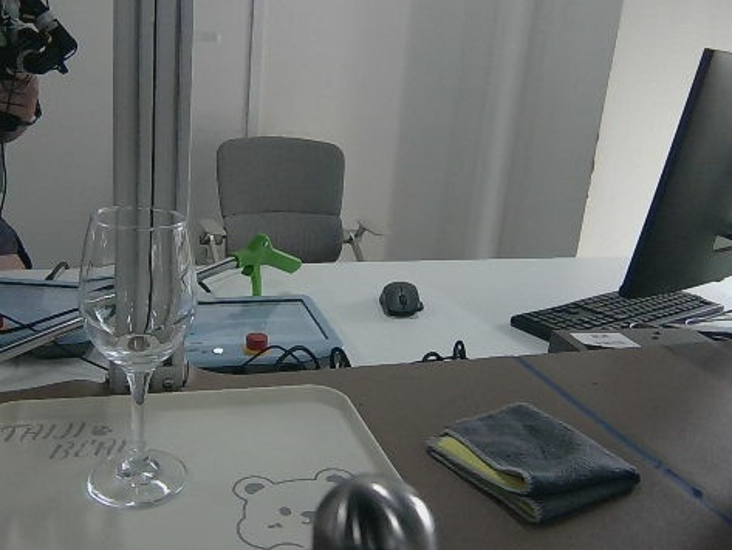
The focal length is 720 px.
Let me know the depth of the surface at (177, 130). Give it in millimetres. 586 mm
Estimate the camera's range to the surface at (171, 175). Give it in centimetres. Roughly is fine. 59 cm
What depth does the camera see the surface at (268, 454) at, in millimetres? 567 mm
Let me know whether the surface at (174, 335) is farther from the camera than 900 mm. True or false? false
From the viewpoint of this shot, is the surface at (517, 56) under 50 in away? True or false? false
